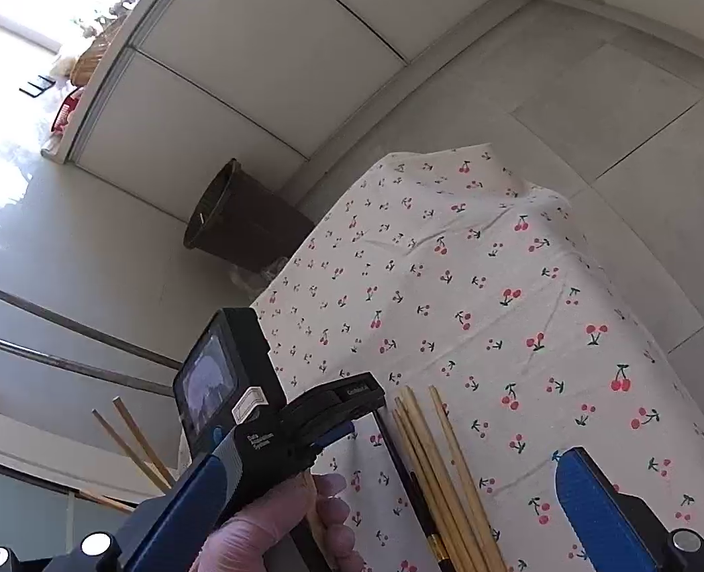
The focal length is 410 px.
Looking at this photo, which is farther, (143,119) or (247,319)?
(143,119)

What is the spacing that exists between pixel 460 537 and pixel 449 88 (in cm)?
105.7

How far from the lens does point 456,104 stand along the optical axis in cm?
94.6

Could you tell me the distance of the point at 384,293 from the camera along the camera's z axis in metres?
0.382

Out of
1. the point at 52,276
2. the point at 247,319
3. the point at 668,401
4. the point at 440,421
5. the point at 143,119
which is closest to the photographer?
the point at 668,401

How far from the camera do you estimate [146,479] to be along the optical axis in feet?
1.859

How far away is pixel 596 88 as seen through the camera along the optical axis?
634 millimetres

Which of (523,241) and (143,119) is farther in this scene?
(143,119)

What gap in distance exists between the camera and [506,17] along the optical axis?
955mm

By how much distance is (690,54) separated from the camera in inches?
19.10

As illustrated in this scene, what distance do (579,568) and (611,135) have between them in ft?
2.179

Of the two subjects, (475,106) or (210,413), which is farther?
(475,106)

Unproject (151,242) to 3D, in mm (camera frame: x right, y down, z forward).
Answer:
(-585, -142, 1106)

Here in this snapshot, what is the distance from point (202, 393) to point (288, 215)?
2.915 ft

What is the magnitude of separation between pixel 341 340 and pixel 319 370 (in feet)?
0.130

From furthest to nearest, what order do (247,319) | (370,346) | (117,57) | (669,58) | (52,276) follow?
(117,57) → (52,276) → (669,58) → (370,346) → (247,319)

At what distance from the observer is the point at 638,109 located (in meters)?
0.545

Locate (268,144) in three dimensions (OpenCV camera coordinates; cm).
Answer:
(-24.9, -41.7, 115.0)

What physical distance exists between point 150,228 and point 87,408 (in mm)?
625

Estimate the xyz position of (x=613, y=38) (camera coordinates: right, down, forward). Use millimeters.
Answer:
(537, -568, 648)

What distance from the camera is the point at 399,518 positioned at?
0.271 m

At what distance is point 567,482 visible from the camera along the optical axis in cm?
9.0

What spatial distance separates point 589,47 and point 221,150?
0.993 m
